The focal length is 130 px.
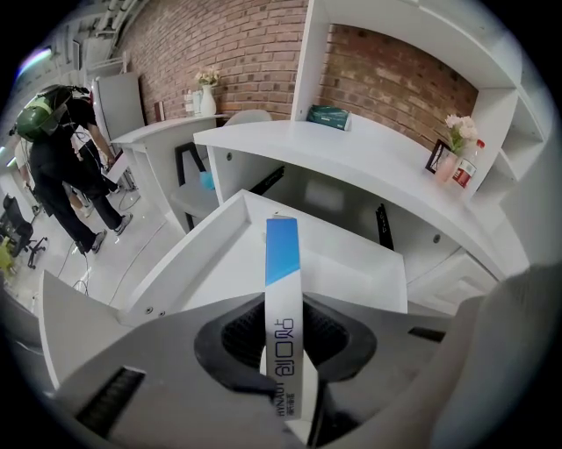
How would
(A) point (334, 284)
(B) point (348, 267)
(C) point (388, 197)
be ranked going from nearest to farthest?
1. (C) point (388, 197)
2. (A) point (334, 284)
3. (B) point (348, 267)

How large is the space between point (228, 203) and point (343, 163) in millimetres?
206

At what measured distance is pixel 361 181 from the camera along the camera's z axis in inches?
4.18

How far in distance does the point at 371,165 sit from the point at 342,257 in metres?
0.19

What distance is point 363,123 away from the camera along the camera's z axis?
443 millimetres

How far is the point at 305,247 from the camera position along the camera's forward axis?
28.5 centimetres

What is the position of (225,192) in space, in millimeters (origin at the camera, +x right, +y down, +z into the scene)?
(-113, -66, 250)

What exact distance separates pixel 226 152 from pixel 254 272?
0.740ft

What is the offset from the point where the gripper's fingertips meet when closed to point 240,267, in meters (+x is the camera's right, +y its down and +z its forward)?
(-0.088, 0.027, 0.132)

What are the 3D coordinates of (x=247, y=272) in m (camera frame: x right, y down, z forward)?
(-0.065, 0.088, 0.237)

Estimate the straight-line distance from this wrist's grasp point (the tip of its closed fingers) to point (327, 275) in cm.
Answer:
16.9

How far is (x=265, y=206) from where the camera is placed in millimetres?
263

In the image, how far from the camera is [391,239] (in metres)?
0.27

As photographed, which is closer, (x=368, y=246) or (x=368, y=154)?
(x=368, y=154)

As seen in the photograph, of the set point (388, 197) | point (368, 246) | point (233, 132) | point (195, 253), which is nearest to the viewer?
point (388, 197)

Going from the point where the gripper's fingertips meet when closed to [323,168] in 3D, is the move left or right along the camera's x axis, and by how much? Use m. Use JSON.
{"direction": "right", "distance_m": 0.031}

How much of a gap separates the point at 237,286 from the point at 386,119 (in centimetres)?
87.1

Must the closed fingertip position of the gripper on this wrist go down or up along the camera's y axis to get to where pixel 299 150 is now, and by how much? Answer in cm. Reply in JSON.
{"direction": "up", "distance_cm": 12.5}

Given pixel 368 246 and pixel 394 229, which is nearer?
pixel 368 246

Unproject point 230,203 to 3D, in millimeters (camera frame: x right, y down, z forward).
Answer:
(-97, -41, 241)

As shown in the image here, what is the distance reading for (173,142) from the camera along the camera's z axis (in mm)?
504

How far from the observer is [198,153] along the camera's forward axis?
628mm

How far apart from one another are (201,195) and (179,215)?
0.35 meters

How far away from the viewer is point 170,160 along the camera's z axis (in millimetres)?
539

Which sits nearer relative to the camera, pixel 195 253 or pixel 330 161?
pixel 330 161

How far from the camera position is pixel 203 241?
20.3 cm

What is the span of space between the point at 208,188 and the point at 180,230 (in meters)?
0.65
